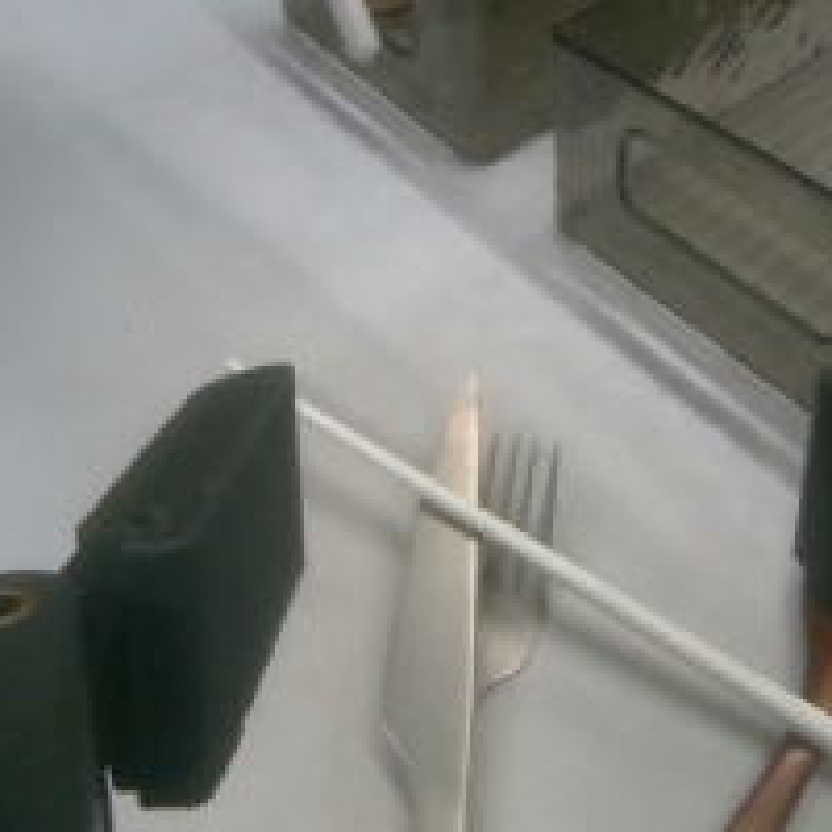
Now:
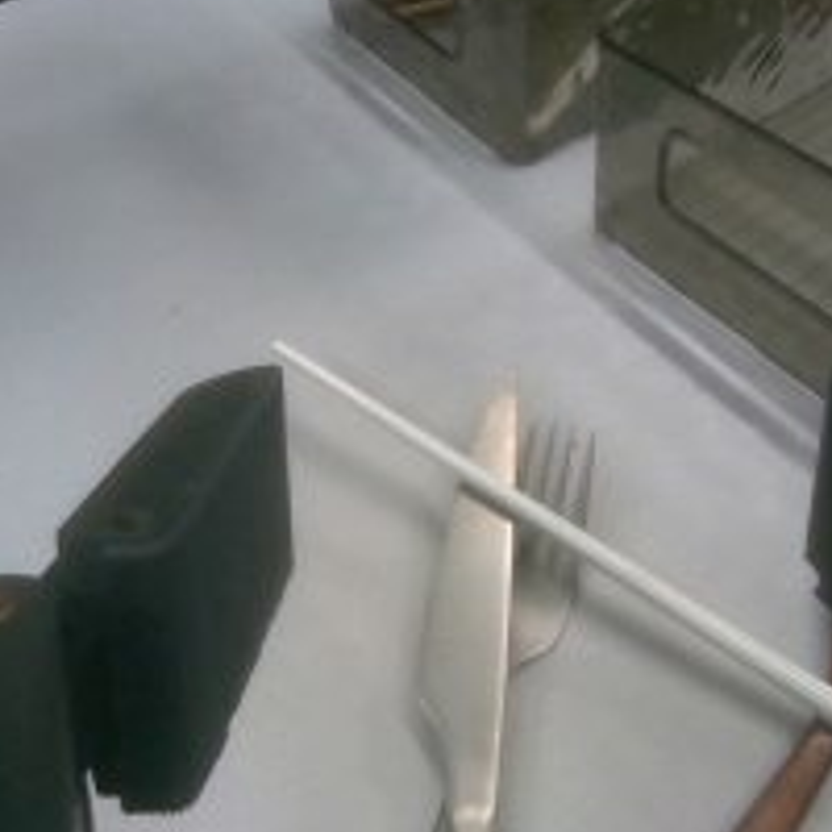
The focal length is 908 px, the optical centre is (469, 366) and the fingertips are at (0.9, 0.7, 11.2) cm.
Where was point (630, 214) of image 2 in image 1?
[591, 214]
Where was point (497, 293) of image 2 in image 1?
[458, 299]
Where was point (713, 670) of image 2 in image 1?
[684, 687]
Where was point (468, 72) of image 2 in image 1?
[423, 71]
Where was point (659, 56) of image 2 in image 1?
[615, 52]
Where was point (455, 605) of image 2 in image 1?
[419, 628]
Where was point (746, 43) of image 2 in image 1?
[706, 35]
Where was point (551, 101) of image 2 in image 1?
[508, 99]
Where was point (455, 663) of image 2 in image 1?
[420, 688]
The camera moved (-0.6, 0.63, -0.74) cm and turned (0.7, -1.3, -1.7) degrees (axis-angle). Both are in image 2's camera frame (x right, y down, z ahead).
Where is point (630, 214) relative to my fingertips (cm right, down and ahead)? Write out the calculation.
Match in image 1: (591, 214)
Lens distortion: small
With the camera's turn undone = (591, 214) rotated by (-0.7, 1.3, 1.7) degrees = (616, 229)
Disparity in y = 229 − 214 = 15 px
Pixels from centre = 229 − 366 = -137 px
Depth = (focal length × move down − pixels from centre × move ahead) ÷ disparity = (908 × 0.63 − (-137) × (-0.74)) ÷ 15 = (572.04 − 101.38) ÷ 15 = 470.66 ÷ 15 = 31.4 cm
Right of the camera = (x − centre x) × depth ÷ focal length = (630 − 469) × 31.4 ÷ 908 = 5.6 cm
Down from the camera = (y − centre y) × depth ÷ focal length = (214 − 366) × 31.4 ÷ 908 = -5.3 cm
Offset = (right, down, depth) − fingertips = (5.6, -5.3, 31.4) − (0.9, 0.7, 11.2) = (4.7, -6.0, 20.2) cm
Between the fingers? no
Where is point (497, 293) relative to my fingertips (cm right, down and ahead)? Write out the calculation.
Match in image 1: (458, 299)
Lens distortion: small
With the camera's turn undone = (458, 299) rotated by (-0.7, 1.3, 1.7) degrees = (480, 310)
Disparity in x = 480 − 497 = -17 px
Pixels from centre = 480 − 469 = 11 px
Depth = (focal length × move right − pixels from centre × move ahead) ÷ disparity = (908 × (-0.6) − 11 × (-0.74)) ÷ (-17) = (-544.8 − (-8.14)) ÷ (-17) = -536.66 ÷ (-17) = 31.6 cm
Right of the camera = (x − centre x) × depth ÷ focal length = (497 − 469) × 31.6 ÷ 908 = 1.0 cm
Down from the camera = (y − centre y) × depth ÷ focal length = (293 − 366) × 31.6 ÷ 908 = -2.5 cm
Offset = (right, down, depth) − fingertips = (1.0, -2.5, 31.6) − (0.9, 0.7, 11.2) = (0.1, -3.2, 20.4) cm
Between the fingers? no
